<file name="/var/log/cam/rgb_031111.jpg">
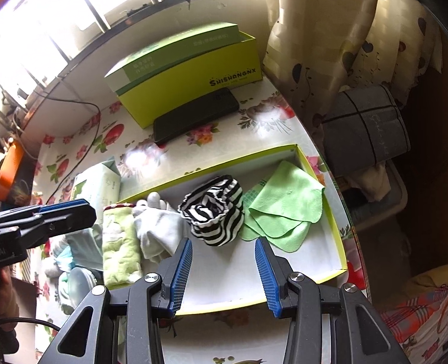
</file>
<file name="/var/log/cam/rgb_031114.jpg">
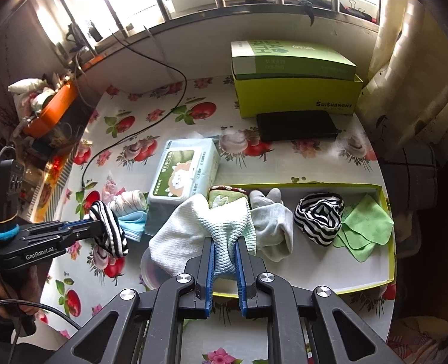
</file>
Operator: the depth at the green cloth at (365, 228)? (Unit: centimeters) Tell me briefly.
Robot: Around 21.6 centimetres.
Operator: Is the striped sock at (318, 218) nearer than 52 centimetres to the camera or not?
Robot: yes
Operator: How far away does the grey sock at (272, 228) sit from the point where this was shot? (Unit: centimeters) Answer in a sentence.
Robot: I'd estimate 20.9 centimetres.
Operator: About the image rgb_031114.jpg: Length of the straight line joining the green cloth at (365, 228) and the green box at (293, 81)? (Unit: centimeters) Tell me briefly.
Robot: About 28.3 centimetres.
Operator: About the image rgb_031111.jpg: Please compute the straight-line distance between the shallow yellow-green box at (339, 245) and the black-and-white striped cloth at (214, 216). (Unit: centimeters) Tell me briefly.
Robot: Best guess: 12.9 centimetres.
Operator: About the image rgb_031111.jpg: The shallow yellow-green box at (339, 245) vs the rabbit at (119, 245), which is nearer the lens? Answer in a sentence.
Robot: The shallow yellow-green box is in front.
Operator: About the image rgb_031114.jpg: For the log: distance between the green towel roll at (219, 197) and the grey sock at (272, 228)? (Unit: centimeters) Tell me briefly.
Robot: Approximately 8.2 centimetres.
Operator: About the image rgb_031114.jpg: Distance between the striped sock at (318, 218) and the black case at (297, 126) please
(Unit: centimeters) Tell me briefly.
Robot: Roughly 19.8 centimetres.
